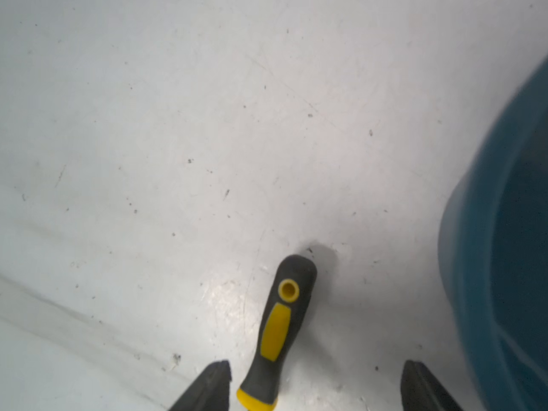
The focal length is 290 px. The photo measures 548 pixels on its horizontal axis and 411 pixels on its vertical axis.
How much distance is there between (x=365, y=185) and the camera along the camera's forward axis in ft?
0.377

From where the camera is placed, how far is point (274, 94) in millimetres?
131

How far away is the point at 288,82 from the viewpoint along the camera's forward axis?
0.129 metres

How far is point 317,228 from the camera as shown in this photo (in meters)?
0.121

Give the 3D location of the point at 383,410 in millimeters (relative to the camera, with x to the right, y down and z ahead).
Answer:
(45, 78, 108)

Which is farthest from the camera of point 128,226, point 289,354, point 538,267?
point 128,226

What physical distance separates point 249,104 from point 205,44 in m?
0.036

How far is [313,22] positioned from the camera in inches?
5.02

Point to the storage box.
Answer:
(470,224)

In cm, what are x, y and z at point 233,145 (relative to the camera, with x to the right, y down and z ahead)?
(-1.7, -2.5, 13.5)

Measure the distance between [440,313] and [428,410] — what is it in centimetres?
4.0

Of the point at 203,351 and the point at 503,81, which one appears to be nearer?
the point at 503,81

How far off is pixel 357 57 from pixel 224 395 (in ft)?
0.423

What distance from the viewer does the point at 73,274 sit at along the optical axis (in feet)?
0.514

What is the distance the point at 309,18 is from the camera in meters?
0.128

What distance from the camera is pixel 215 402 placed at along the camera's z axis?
0.277 feet

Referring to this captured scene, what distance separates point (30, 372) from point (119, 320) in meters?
0.057

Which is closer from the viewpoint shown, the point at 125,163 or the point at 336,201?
the point at 336,201
